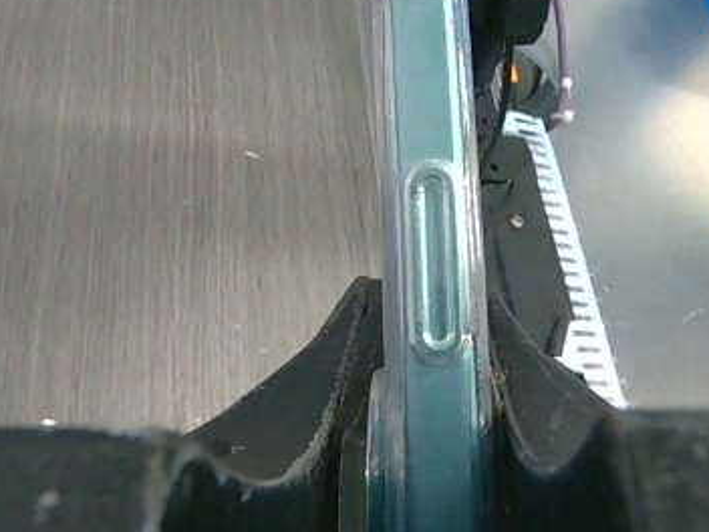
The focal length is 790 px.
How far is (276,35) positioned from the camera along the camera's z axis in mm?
526

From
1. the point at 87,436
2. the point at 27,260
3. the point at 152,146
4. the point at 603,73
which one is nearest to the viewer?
the point at 87,436

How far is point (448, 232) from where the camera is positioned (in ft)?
0.268

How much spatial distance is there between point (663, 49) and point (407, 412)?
71.2 centimetres

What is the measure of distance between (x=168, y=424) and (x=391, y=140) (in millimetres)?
318

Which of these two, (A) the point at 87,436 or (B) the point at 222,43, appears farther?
(B) the point at 222,43

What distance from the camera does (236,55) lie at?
1.652 ft

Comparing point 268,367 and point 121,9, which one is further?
point 121,9

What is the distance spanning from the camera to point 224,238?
1.430ft

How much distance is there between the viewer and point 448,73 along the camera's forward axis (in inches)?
3.31

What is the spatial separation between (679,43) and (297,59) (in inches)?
15.95

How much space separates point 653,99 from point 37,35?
0.476 metres

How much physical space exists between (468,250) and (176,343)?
333mm

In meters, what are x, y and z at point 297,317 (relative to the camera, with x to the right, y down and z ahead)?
(-0.029, 0.026, 0.428)

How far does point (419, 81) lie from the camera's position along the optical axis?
84 mm

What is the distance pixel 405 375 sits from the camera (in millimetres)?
80

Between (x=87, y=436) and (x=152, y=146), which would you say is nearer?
(x=87, y=436)

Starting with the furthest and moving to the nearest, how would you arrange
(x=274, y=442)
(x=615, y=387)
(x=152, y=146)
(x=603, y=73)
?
(x=603, y=73), (x=615, y=387), (x=152, y=146), (x=274, y=442)

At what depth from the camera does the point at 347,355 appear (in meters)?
0.104

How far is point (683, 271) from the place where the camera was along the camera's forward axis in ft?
1.817

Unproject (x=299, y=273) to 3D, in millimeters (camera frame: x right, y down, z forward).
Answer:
(-29, 3, 442)

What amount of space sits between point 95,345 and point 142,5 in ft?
0.749

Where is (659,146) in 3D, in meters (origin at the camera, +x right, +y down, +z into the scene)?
(0.249, -0.097, 0.617)
